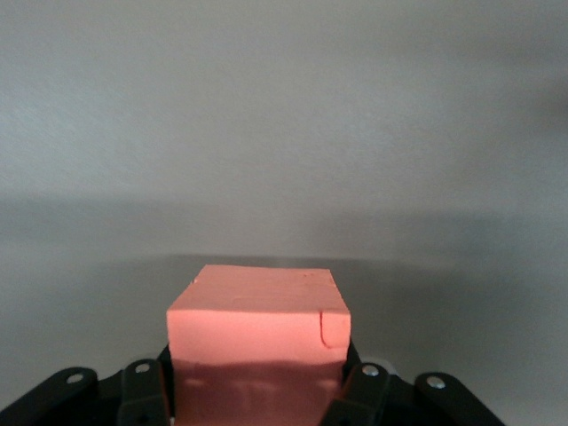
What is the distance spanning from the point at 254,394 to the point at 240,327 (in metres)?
0.024

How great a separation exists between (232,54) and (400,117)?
12.2cm

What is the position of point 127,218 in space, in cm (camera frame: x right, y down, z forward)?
(-10.8, 0.1, 23.1)

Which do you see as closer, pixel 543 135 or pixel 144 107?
pixel 144 107

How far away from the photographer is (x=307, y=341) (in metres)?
0.115

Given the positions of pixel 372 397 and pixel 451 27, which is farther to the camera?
pixel 451 27

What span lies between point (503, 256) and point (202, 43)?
0.863ft

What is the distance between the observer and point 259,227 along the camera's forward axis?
23.9 cm

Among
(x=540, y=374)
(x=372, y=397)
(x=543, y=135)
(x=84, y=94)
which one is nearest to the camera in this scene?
(x=372, y=397)

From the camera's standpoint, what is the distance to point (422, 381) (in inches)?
4.21

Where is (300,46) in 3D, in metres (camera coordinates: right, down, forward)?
(0.009, -0.114, 0.229)

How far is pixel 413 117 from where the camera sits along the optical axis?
0.787 ft

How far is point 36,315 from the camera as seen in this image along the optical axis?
0.232 m

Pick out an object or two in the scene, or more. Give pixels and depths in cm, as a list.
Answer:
- salmon-red block (257,341): 11.3 cm

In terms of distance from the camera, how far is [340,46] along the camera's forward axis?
231 mm

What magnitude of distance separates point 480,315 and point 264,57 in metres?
0.246

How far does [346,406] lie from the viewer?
0.089 m

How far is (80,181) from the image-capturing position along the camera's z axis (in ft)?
0.742
